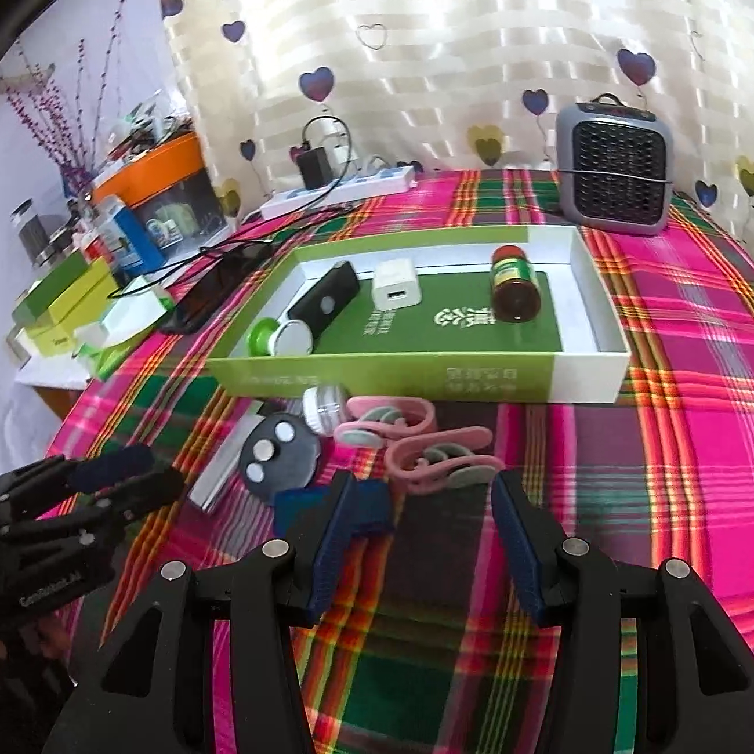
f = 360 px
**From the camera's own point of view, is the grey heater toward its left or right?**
Right.

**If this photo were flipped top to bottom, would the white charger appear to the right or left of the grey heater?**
Left.

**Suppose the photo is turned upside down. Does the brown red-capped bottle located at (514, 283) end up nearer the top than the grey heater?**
Yes.

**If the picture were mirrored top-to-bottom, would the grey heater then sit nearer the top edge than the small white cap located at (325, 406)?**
No.

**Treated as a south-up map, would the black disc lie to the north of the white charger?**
Yes.

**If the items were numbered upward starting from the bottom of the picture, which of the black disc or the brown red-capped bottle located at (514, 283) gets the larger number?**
The brown red-capped bottle.

